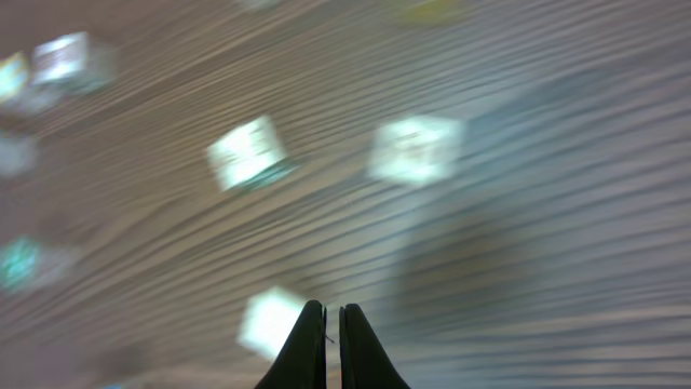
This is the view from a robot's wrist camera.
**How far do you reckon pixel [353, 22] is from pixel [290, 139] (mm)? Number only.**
83

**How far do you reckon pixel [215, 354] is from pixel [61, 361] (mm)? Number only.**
157

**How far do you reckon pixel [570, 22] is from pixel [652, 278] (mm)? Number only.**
133

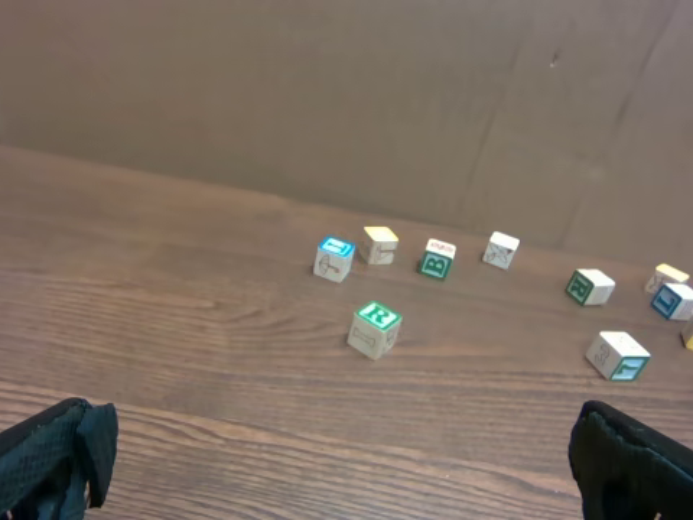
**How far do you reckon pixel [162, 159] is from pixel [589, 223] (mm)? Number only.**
571

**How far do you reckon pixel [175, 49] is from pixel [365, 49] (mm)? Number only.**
227

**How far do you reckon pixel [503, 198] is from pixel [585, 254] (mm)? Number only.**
143

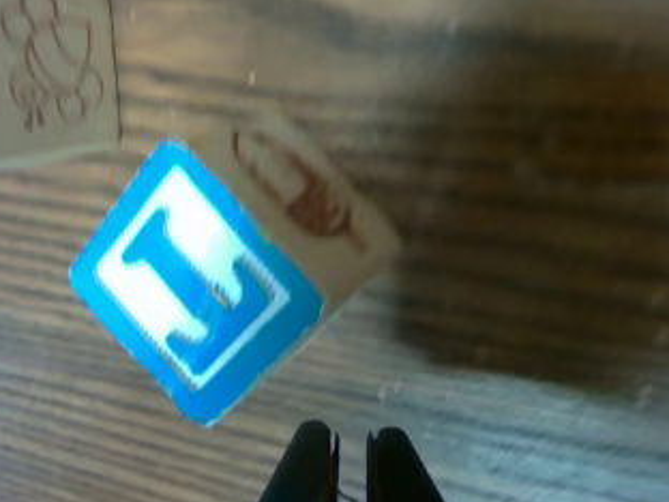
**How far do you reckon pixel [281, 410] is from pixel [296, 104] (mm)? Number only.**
56

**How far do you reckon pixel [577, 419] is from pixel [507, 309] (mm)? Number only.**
20

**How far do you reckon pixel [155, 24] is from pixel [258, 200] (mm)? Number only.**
49

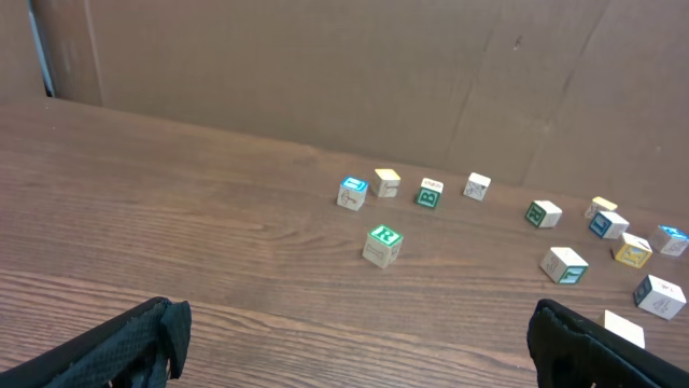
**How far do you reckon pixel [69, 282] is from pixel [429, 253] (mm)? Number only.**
349

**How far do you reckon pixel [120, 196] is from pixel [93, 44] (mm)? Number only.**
362

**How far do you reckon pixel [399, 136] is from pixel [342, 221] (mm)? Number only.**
238

